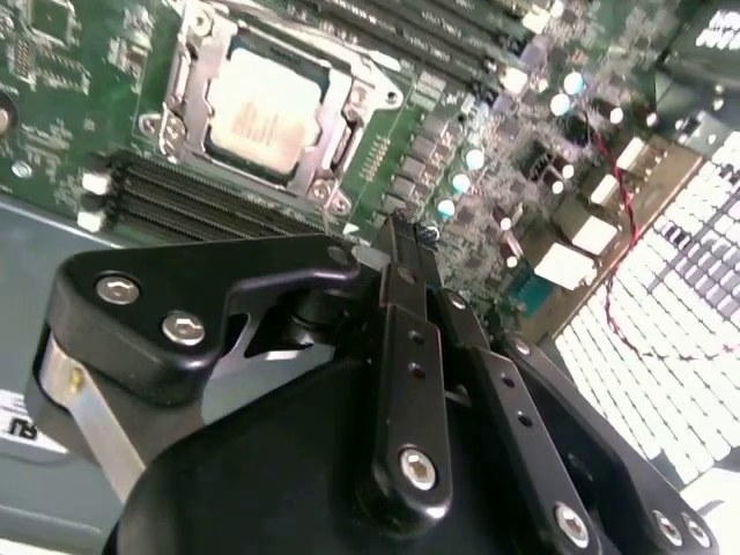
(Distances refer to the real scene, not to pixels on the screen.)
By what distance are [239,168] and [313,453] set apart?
0.563ft

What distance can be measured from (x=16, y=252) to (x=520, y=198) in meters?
0.23

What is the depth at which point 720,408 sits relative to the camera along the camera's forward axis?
13.6 cm

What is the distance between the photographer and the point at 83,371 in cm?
7.0

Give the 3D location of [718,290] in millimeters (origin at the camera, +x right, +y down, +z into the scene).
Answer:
(116, 5, 150)

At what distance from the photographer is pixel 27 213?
22.1cm

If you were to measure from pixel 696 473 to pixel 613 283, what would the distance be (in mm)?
84

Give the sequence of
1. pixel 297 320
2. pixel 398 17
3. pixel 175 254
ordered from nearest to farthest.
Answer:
pixel 175 254, pixel 297 320, pixel 398 17

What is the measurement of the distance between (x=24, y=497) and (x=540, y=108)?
1.175 ft

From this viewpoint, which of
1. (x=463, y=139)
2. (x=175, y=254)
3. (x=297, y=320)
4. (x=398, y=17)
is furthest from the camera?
(x=463, y=139)

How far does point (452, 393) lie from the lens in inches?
3.69

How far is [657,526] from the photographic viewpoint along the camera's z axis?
0.07 metres

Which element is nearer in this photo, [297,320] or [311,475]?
[311,475]

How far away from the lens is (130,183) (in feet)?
0.70

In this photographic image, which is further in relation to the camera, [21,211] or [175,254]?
[21,211]

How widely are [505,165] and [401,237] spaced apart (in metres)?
0.09

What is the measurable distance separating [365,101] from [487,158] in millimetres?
62

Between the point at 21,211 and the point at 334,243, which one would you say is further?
the point at 21,211

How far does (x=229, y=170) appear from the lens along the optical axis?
0.695 feet

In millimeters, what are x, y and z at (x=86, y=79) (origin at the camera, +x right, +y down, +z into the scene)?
(-121, -84, 195)

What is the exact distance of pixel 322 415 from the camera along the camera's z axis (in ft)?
0.24

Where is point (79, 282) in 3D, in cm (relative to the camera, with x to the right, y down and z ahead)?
(-4.4, 0.1, 7.0)

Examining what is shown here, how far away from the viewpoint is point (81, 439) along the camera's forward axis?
0.08m
